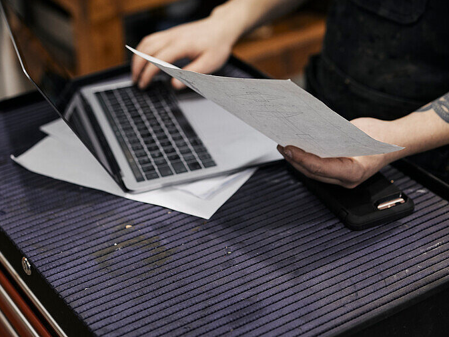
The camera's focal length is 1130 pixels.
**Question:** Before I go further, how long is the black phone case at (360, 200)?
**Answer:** Roughly 0.16 metres

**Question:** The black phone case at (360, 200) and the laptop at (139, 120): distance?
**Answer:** Roughly 0.36 metres

